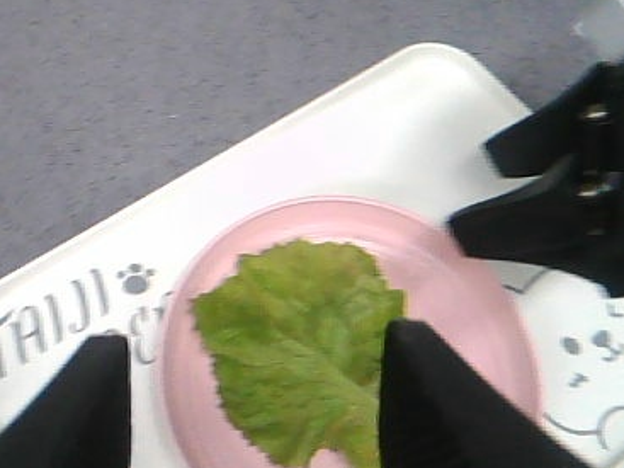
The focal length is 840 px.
Need the closer of the surface at x=226, y=300 and the surface at x=514, y=11 to the camera.
surface at x=226, y=300
I'd like the distance from the camera to the surface at x=267, y=387. [m]
0.444
distance from camera to the surface at x=73, y=171? [m]
0.511
Where along the depth axis is the surface at x=415, y=392, counting from the camera? [m]
0.102
